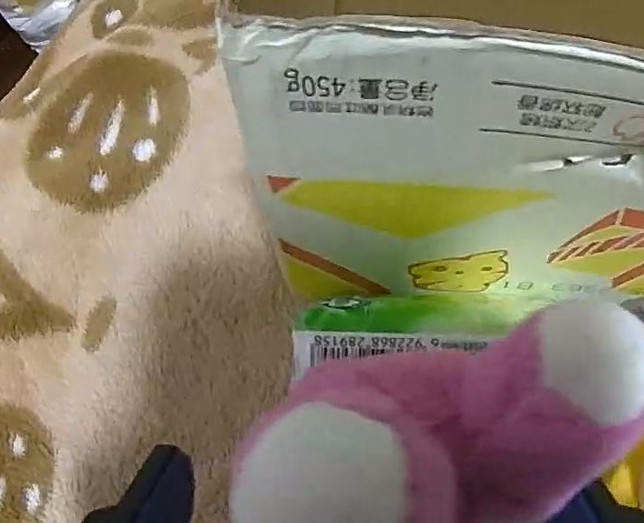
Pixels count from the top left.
Q1. Order point (557, 270) and point (117, 207) by distance to the camera: which is closest?
A1. point (557, 270)

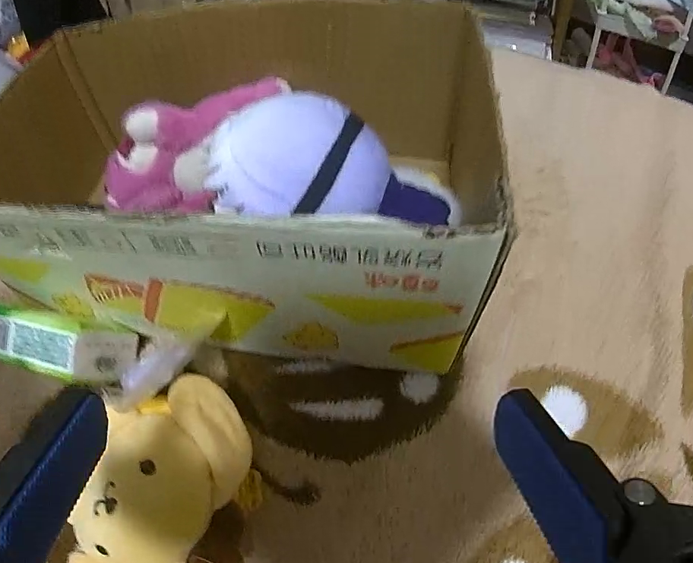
Q2. Order point (100, 473) and point (651, 391) by distance to the camera: which is closest?
A2. point (100, 473)

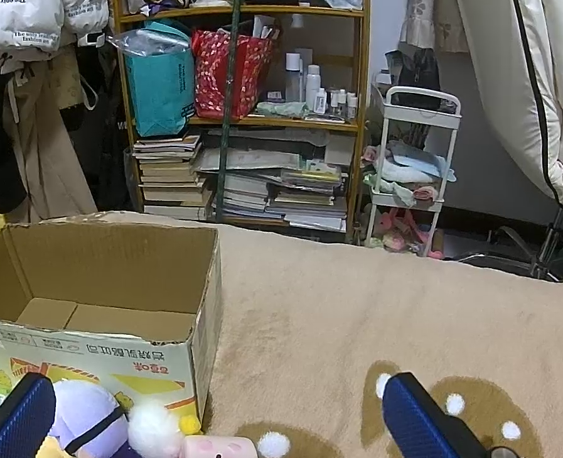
Q3. Order point (479, 330) and point (346, 377) by distance to the camera: which is closest?
A3. point (346, 377)

